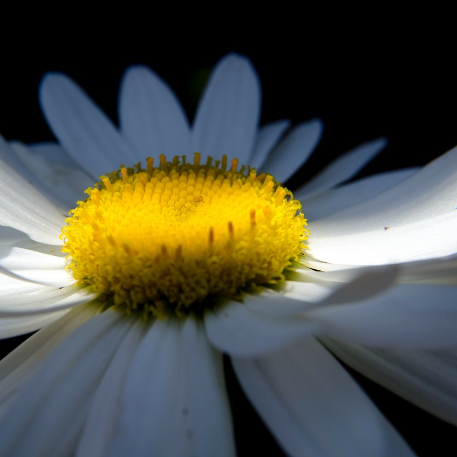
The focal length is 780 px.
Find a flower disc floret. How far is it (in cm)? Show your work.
Position in the image: (181, 236)
Edges: (63, 249), (304, 222)
Span in the image = sqrt((304 - 63)**2 + (249 - 222)**2) = 243 px
True span ~ 2.0 cm
Depth = focal length * true span / span in the image = 780 * 2.0 / 243 = 6.4 cm
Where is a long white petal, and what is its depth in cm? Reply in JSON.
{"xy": [430, 185], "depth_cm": 7.0}
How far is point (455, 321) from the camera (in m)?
0.051
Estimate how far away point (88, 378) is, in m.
0.056
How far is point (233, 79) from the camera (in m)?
0.093
